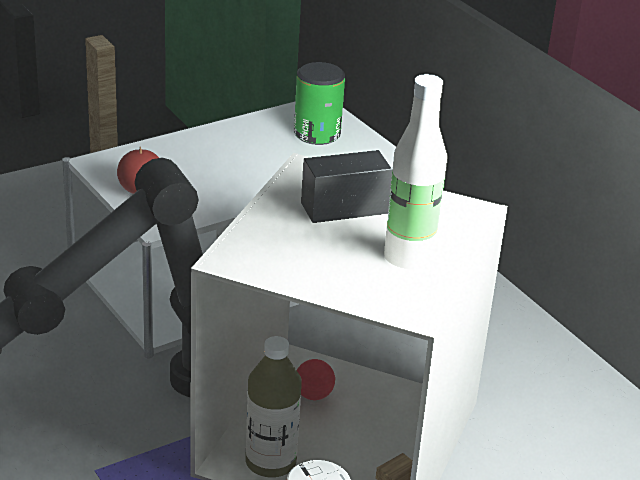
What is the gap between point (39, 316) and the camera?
1.664 m

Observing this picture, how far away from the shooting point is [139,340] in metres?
1.929

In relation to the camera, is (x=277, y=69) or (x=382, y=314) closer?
(x=382, y=314)

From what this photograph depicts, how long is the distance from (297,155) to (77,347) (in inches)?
17.57

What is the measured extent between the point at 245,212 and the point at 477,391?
449 millimetres

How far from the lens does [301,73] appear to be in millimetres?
2021

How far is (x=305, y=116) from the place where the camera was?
203.9cm

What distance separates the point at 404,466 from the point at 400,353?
0.275m

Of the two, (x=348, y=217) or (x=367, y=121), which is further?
(x=367, y=121)

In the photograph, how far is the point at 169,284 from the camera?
204.5cm

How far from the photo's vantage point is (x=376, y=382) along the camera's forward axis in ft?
6.167

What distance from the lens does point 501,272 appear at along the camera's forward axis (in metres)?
2.137

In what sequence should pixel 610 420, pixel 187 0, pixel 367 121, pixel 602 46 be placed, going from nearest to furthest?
pixel 610 420 < pixel 367 121 < pixel 602 46 < pixel 187 0

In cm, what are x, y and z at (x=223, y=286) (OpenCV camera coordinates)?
(-11.8, 5.7, 162.8)

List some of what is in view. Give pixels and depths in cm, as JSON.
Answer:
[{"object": "ball", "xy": [316, 379], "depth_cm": 180.5}]

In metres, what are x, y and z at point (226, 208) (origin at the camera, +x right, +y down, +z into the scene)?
(-0.133, -0.045, 1.894)

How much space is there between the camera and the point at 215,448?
1.747 m

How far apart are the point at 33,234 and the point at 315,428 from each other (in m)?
0.645
